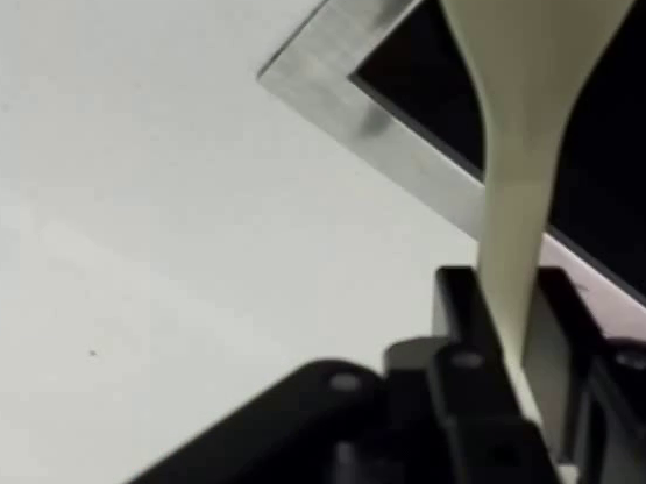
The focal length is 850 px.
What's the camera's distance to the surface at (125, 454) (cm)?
32 centimeters
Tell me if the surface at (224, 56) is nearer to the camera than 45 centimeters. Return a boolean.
true
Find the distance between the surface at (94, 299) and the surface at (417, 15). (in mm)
133 millimeters
